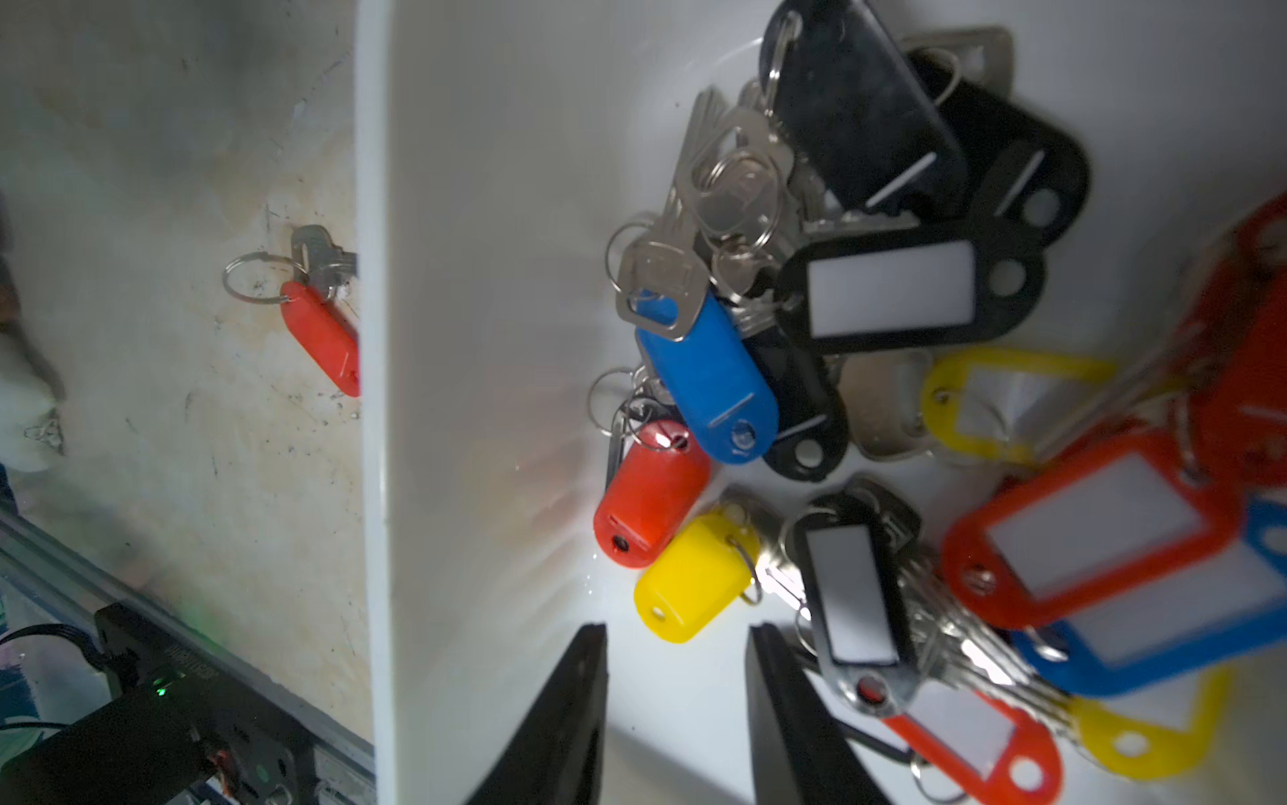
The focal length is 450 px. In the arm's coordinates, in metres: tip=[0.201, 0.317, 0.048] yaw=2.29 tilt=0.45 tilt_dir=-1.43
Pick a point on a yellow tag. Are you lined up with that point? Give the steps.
Yellow tag: pixel (688, 575)
Where the gripper would land: (697, 578)
Offset right in the picture: about -0.002 m
Offset up in the picture: about 0.001 m
Picture right, in the arm's axes = (cos(yaw), sin(yaw)) = (cos(2.29), sin(2.29)) = (-0.659, 0.752)
Picture up, in the arm's axes = (-sin(yaw), cos(yaw)) = (-0.752, -0.659)
Move = offset right * picture right + offset up * picture up = -0.002 * (-0.659, 0.752) + 0.001 * (-0.752, -0.659) = (0.001, -0.002) m
Goal = tip + move = (0.201, 0.317) + (0.001, -0.002) = (0.202, 0.315) m
Length of the move = sqrt(0.001^2 + (-0.002)^2) = 0.002 m
Lined up (within 0.02 m)? 0.002 < 0.02, so yes
